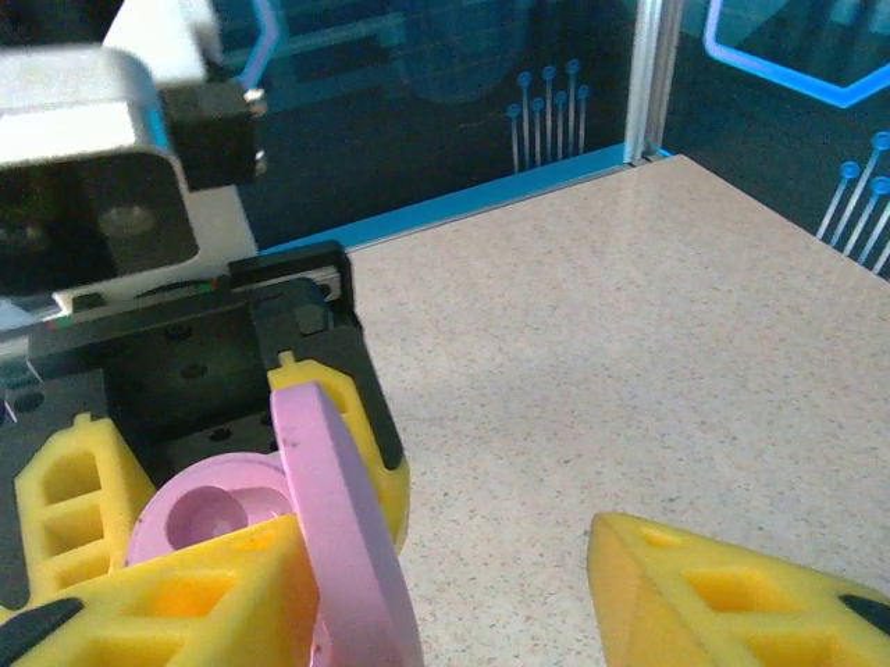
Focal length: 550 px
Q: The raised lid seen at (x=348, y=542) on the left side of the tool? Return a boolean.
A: true
